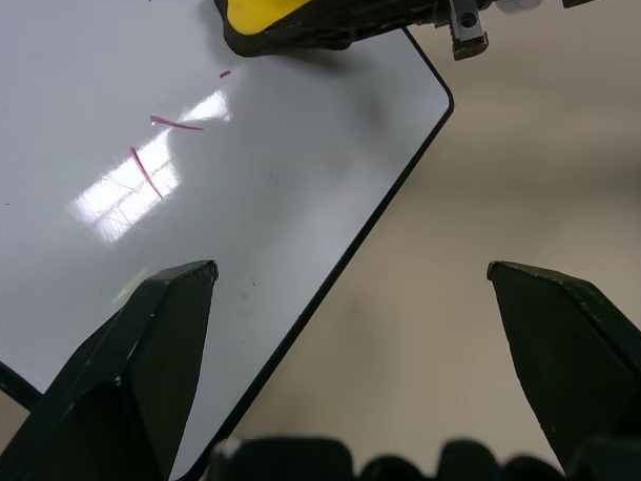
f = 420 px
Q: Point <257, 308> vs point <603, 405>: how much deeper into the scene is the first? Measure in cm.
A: 9.0 centimeters
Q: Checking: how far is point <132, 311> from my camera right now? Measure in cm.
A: 6.9 centimeters
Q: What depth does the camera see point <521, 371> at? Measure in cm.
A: 8.9 centimeters
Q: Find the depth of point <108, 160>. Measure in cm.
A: 14.2 centimeters
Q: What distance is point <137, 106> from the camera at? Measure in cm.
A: 15.2 centimeters
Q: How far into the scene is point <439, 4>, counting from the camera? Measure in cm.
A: 17.2 centimeters
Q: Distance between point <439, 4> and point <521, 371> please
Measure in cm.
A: 15.2 centimeters
